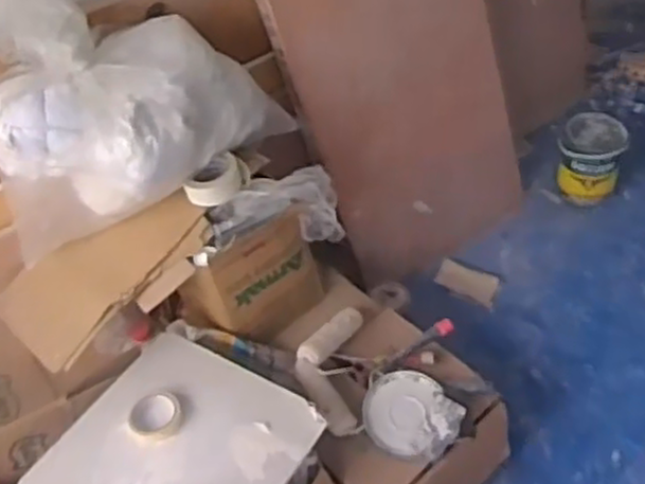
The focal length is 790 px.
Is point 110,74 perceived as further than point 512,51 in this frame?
No

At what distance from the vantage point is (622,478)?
168.6 centimetres

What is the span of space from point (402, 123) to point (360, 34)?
0.26 meters

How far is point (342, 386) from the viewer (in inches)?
63.80

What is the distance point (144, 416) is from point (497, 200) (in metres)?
1.16

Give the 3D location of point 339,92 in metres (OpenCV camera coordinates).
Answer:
(0.043, -0.369, 1.964)

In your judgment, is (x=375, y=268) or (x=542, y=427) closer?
(x=542, y=427)

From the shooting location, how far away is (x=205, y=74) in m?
1.55

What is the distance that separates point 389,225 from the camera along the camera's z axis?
2.06 meters

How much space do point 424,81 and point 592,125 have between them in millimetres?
486

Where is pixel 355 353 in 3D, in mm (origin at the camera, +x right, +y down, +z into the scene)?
(70, 235, 1669)

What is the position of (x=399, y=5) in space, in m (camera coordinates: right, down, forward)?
(0.193, -0.586, 1.970)

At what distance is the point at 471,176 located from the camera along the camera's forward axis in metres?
2.14

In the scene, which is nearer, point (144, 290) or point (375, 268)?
point (144, 290)

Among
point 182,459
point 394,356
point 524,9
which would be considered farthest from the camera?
point 524,9

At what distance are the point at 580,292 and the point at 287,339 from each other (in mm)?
820

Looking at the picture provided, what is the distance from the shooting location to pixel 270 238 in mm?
1590

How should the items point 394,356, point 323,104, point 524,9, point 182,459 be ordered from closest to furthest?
point 182,459
point 394,356
point 323,104
point 524,9

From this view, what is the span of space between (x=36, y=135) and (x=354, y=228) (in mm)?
821

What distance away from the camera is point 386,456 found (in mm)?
1540

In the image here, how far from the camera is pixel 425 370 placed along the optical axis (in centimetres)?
163.2

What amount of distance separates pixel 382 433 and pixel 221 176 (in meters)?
0.61

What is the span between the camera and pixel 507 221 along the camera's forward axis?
7.113 ft
